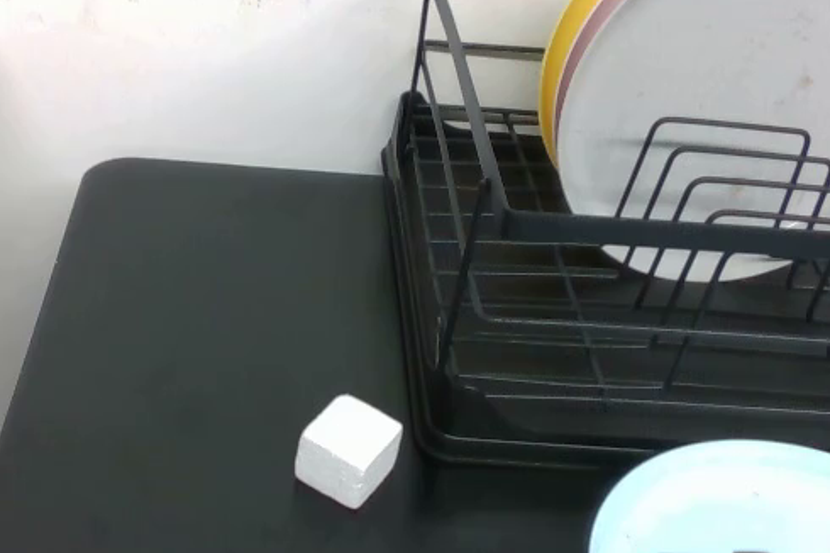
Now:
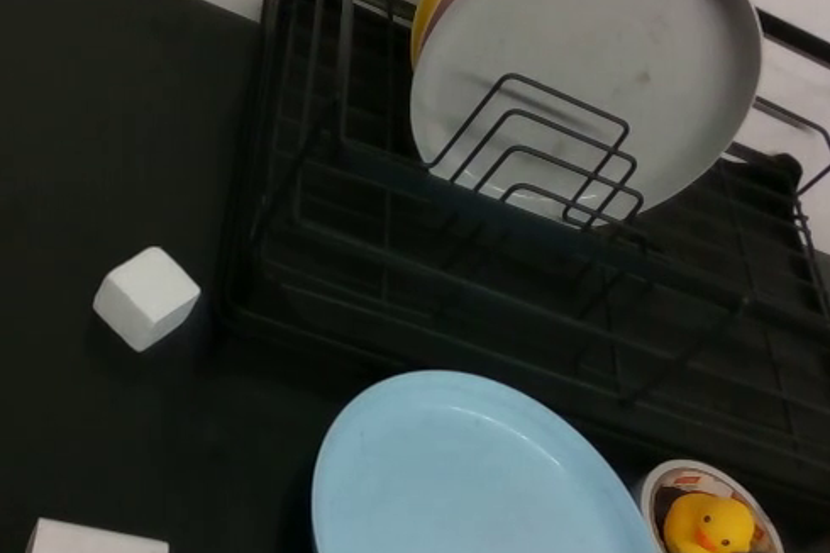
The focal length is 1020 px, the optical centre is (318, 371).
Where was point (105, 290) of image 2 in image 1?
[305, 452]
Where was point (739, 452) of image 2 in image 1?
out of view
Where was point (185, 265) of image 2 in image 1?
[378, 405]
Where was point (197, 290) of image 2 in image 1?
[398, 427]
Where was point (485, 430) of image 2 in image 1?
[768, 498]
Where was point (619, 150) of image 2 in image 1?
[808, 156]
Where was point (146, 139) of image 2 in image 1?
[304, 305]
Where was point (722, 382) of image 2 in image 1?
out of view
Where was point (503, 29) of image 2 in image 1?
[638, 77]
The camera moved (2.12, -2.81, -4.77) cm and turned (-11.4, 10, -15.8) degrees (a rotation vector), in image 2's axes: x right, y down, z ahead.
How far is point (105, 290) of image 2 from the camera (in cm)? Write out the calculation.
Match in image 1: (305, 452)
Lens distortion: small
Without the rotation = (305, 452) rotated by (11.4, -10, 15.8) degrees = (132, 218)
Disparity in y = 218 − 290 = -72 px
Pixels from centre = 218 − 371 = -153 px
Depth = (focal length × move down − pixels from centre × move ahead) / disparity = (1020 × (-2.81) − (-153) × (-4.77)) / (-72) = (-2866.2 − 729.81) / (-72) = -3596.01 / (-72) = 49.9 cm
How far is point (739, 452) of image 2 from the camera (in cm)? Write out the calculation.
Match in image 1: out of view, so can't triangulate
Depth by eye ≈ 61.3 cm
